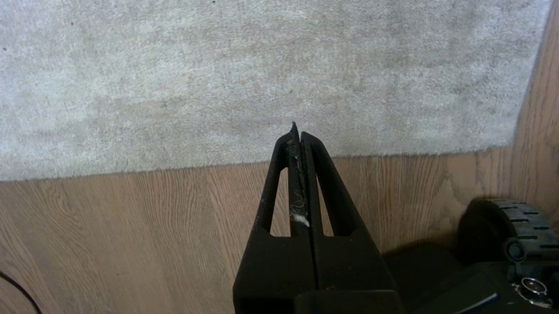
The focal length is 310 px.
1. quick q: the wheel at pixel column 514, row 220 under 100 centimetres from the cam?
yes
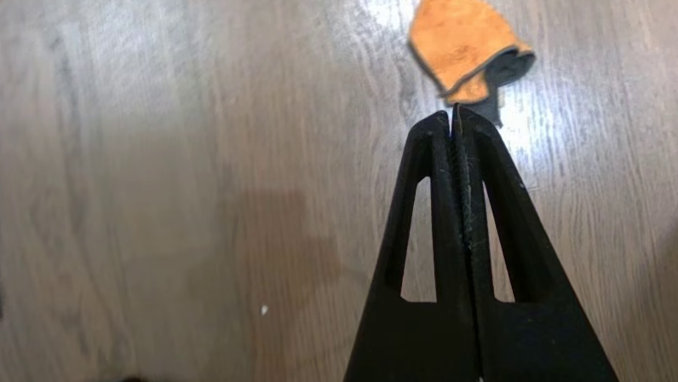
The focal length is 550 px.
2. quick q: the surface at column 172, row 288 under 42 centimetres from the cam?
no
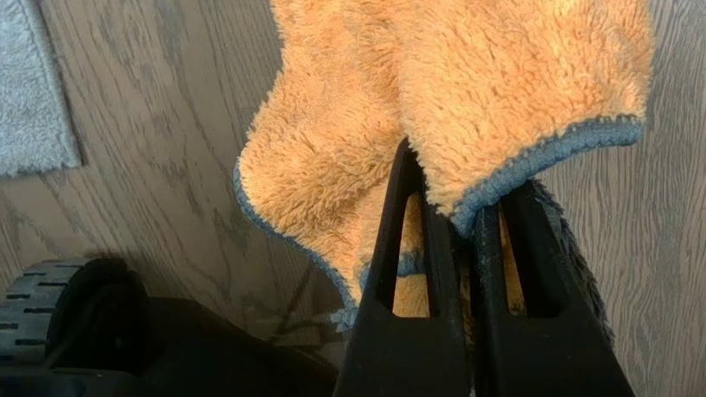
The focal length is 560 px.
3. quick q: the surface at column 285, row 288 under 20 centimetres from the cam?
no
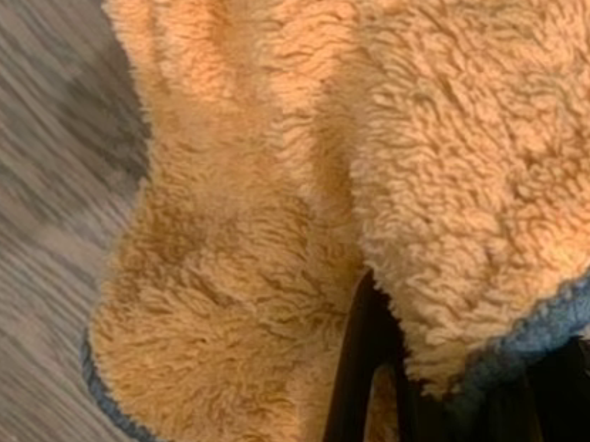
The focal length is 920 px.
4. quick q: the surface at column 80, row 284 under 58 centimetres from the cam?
yes
